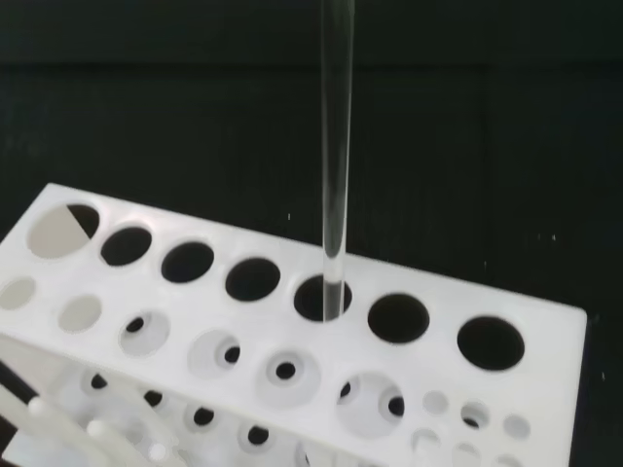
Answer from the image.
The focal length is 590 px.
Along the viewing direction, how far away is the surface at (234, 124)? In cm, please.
41.4 cm
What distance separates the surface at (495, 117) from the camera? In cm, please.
38.9 cm
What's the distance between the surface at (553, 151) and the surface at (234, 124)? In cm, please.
20.9 cm
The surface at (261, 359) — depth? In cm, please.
20.4 cm
